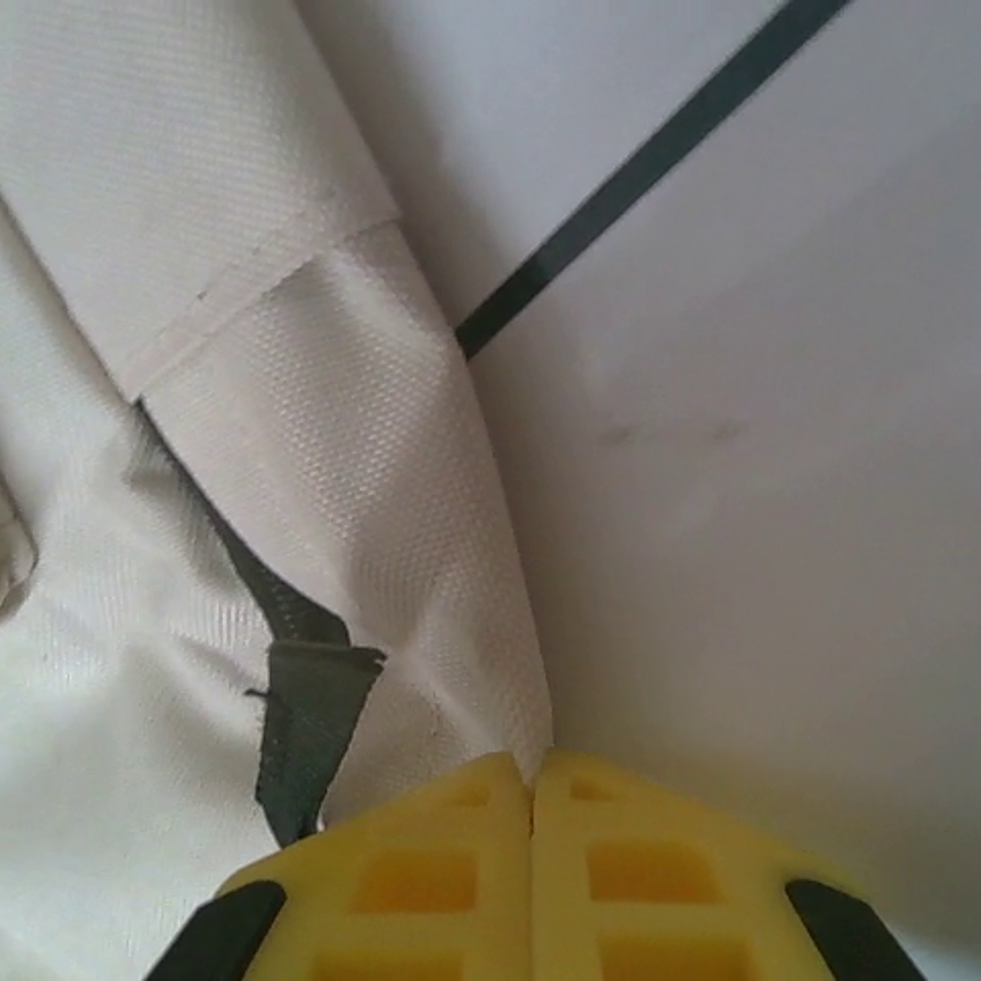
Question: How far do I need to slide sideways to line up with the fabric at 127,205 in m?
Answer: left 0.048 m

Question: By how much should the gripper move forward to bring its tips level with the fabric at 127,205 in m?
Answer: 0.033 m

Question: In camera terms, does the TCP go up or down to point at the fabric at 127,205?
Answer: up

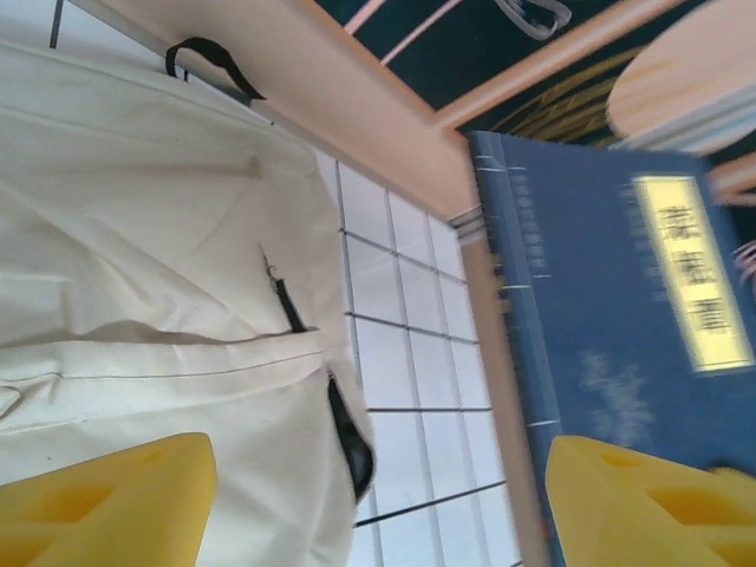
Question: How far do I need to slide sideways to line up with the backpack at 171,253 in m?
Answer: left 0.133 m

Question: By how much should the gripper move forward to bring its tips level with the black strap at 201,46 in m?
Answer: 0.404 m

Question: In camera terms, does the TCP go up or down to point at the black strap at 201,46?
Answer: up

